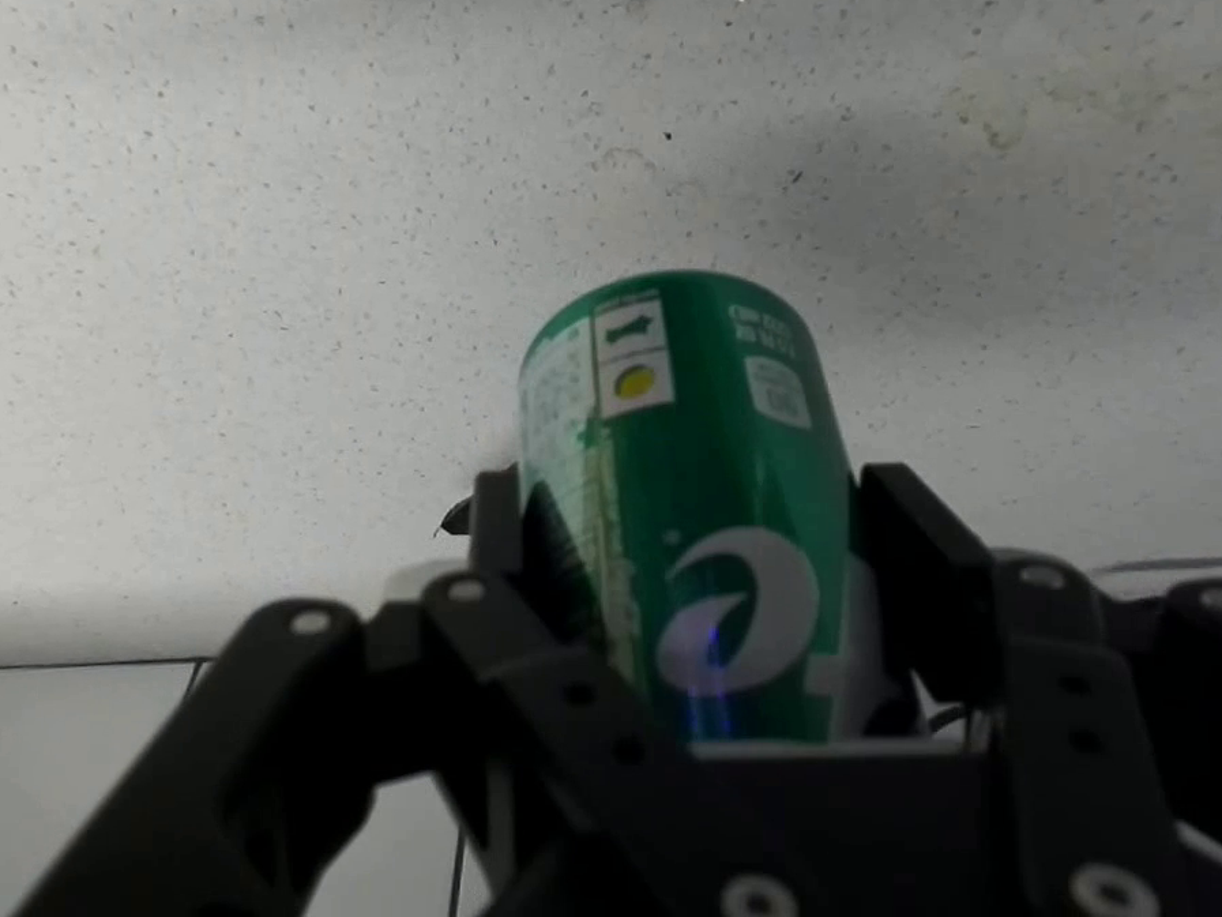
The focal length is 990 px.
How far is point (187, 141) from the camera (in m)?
0.423
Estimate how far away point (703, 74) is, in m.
0.384
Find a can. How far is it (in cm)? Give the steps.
Pixel: (719, 481)
Edge pixels: (545, 536), (850, 491)
Size in pixels = √((850 - 545)² + (536 - 491)²) = 308 px
True size ≈ 4.6 cm
Depth = focal length × true size / size in pixels = 990 × 4.6 / 308 = 14.8 cm
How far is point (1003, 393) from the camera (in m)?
0.472
